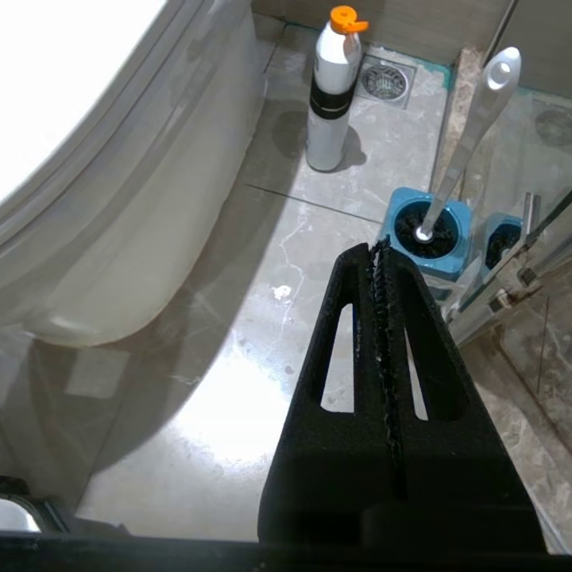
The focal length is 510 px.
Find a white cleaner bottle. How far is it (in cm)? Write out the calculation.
Location: (339, 46)
Opposite edges: (312, 84), (354, 92)
Size in pixels = √((354 − 312)² + (92 − 84)²) = 43 px
True size ≈ 5.6 cm
Depth = focal length × true size / size in pixels = 510 × 5.6 / 43 = 66.4 cm
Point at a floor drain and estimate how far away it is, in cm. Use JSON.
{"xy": [385, 84], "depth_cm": 89.6}
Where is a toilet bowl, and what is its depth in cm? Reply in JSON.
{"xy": [32, 140], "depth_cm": 30.6}
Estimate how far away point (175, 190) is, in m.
0.62
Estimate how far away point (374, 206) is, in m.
0.81
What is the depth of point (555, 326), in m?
0.72
